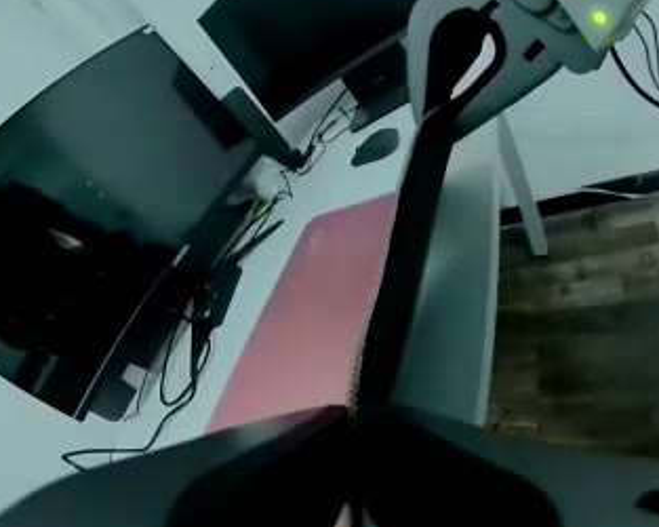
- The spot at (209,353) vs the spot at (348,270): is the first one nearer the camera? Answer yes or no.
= no
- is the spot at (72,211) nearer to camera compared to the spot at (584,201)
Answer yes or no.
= yes
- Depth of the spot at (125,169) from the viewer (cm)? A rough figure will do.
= 48
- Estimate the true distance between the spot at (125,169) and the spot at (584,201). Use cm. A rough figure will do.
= 138
